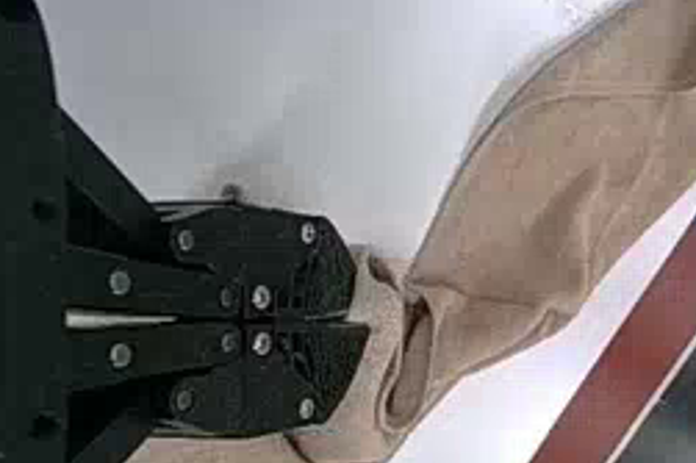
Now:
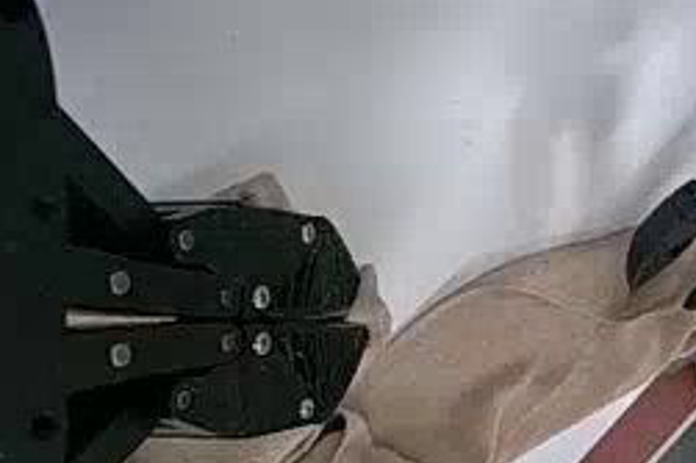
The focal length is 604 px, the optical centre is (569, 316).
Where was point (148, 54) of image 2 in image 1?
out of view
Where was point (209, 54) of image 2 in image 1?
out of view
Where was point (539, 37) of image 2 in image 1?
out of view
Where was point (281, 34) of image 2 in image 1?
out of view
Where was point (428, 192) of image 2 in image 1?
out of view
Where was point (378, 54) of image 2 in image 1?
out of view
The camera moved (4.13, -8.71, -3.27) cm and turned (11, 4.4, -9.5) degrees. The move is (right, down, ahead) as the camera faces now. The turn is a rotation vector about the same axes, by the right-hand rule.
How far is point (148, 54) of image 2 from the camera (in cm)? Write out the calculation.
Same point in image 1: out of view, so can't triangulate
Estimated depth ≈ 24.2 cm
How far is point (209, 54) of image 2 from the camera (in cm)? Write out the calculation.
Same point in image 1: out of view, so can't triangulate
Estimated depth ≈ 25.6 cm
